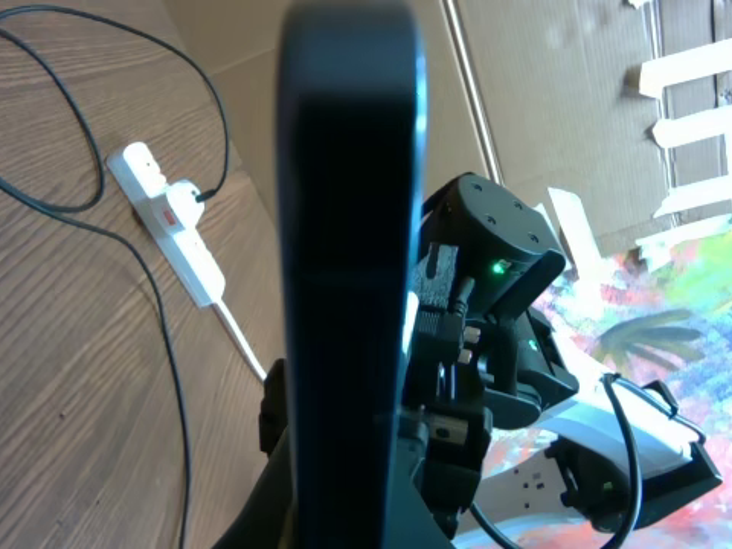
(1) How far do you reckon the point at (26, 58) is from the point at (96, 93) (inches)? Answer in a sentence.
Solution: The straight-line distance between the point at (26, 58) and the point at (96, 93) is 3.7 in.
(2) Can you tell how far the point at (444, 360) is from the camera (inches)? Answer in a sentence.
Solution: The point at (444, 360) has a depth from the camera of 9.7 in.
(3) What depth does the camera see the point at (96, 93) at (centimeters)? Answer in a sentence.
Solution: Looking through the camera, the point at (96, 93) is about 54.8 cm away.
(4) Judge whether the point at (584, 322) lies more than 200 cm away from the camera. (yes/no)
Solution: no
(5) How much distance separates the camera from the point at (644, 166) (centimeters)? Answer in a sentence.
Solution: Measured from the camera, the point at (644, 166) is 94.3 cm away.
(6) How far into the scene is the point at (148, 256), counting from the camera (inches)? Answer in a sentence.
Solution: The z-distance from the camera to the point at (148, 256) is 21.4 in.
